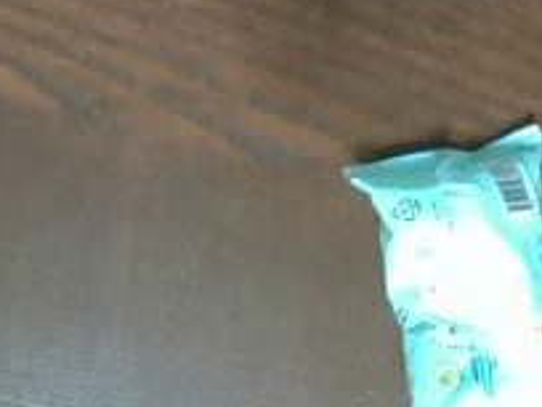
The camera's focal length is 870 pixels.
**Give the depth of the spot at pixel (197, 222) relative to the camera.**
It's about 35.6 cm away.

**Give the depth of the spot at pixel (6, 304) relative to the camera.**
It's about 35.2 cm away.

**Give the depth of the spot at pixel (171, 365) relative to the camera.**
It's about 35.4 cm away.

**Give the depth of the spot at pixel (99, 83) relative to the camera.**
It's about 35.6 cm away.

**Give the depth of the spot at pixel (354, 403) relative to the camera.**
It's about 35.7 cm away.

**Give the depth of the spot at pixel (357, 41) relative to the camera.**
It's about 36.2 cm away.

